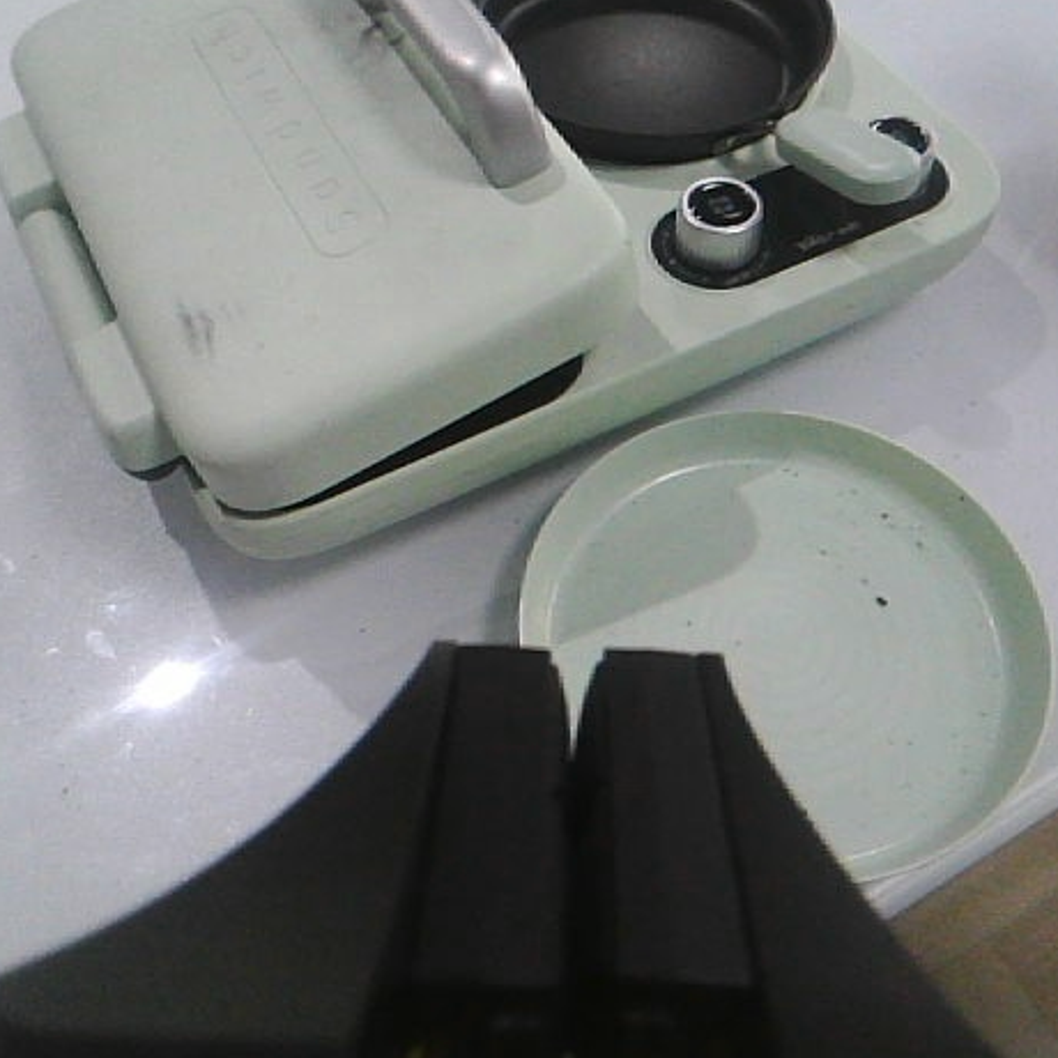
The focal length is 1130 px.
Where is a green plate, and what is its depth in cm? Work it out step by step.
Pixel: (790, 546)
Opposite edges: (580, 478), (1032, 757)
Span in pixels = sqrt((1032 - 580)^2 + (757 - 478)^2) = 531 px
Physical span: about 18.4 cm
Distance from the camera = focal length * physical span / span in pixels = 1130 * 18.4 / 531 = 39.2 cm
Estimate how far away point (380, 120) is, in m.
0.406
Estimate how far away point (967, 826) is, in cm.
35.8
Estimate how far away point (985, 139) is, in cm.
58.2
